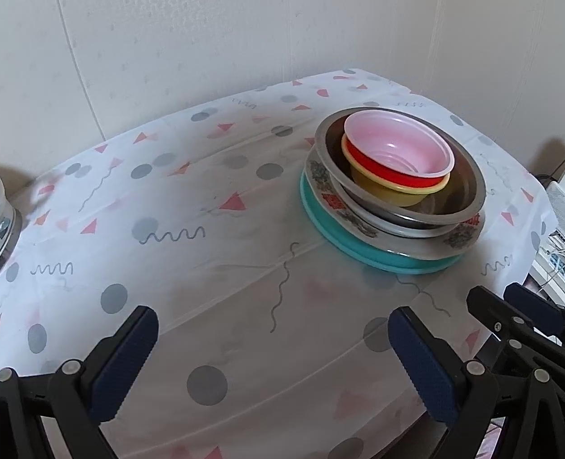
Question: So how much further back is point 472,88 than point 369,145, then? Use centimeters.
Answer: 47.7 centimetres

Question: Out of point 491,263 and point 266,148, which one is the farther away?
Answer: point 266,148

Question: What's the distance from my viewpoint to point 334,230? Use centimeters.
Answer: 24.4 centimetres

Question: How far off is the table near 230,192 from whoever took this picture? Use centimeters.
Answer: 29.8 centimetres

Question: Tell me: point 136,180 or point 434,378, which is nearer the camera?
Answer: point 434,378

